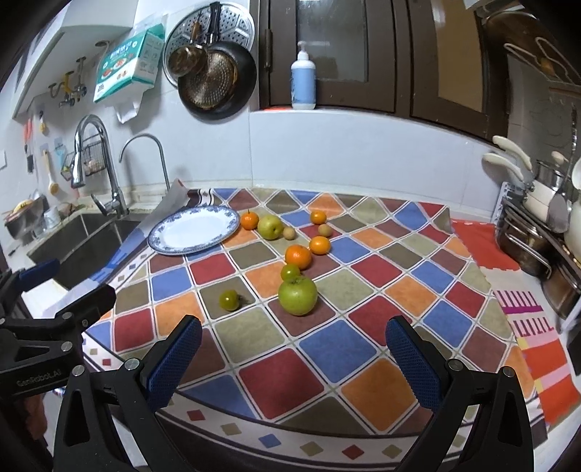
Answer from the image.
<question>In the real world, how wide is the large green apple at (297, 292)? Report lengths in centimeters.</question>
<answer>Approximately 4.9 cm.</answer>
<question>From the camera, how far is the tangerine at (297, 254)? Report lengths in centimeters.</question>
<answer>Approximately 35.0 cm.</answer>
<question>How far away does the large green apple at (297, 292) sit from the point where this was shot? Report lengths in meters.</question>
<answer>Approximately 0.266 m.</answer>
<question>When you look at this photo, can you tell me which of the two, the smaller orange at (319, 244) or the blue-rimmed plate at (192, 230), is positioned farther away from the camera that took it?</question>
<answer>The blue-rimmed plate.</answer>
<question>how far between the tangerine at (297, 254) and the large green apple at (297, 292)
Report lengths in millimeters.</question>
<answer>Approximately 94 mm.</answer>
